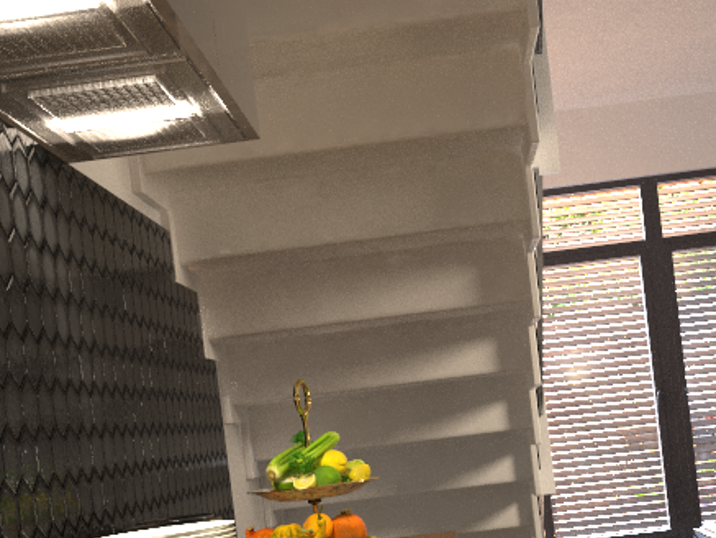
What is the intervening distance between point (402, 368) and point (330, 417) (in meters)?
0.40

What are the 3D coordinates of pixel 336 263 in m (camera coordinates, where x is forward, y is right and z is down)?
(3.85, -0.06, -0.01)

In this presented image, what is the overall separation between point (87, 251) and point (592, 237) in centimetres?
940

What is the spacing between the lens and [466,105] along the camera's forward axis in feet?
10.7

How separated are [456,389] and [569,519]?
294 inches

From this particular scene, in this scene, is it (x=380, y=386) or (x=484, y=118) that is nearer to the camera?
(x=484, y=118)

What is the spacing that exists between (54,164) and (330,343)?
1703 millimetres

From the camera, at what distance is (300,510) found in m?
4.95

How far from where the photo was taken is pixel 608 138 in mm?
11649

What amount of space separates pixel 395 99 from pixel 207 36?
1.24m

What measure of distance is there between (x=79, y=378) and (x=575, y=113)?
958 centimetres

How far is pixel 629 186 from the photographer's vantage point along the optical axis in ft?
38.4

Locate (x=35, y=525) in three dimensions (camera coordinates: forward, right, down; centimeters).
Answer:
(208, -47, 37)

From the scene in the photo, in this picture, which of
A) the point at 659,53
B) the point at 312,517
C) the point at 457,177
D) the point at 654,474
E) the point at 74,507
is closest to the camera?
the point at 74,507

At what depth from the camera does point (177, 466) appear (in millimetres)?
3210

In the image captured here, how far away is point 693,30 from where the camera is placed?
9.36 metres

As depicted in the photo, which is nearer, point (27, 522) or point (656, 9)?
point (27, 522)

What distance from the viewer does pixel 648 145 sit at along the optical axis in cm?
1163

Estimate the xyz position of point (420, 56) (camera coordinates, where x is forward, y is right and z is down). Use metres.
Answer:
(3.27, 0.14, -0.46)

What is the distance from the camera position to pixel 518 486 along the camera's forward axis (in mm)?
4914

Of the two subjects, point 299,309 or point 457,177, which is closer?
point 457,177

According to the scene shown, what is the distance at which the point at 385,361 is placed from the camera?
4108mm

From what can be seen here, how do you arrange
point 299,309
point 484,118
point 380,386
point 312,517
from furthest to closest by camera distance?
point 380,386
point 299,309
point 484,118
point 312,517
